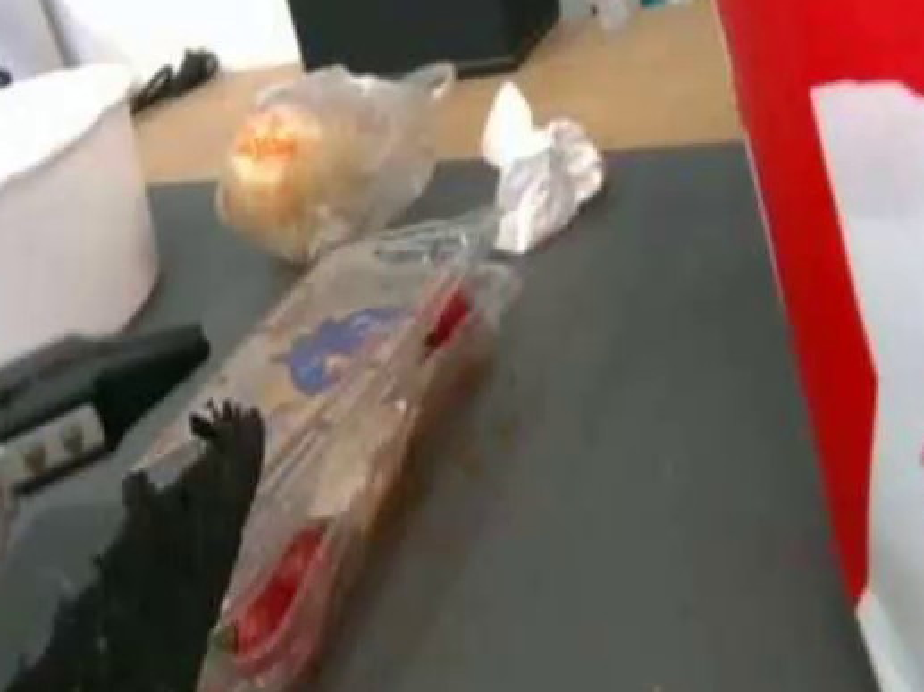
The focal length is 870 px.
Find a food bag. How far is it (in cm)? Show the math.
Pixel: (333, 156)
Edges: (223, 167), (434, 163)
Size in the image = sqrt((434 - 223)^2 + (167 - 163)^2) = 211 px
Actual size: about 11.9 cm
Distance = focal length * actual size / size in the image = 870 * 11.9 / 211 = 49.1 cm
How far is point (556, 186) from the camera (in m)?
0.465
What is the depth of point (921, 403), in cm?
17.1
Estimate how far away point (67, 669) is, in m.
0.076
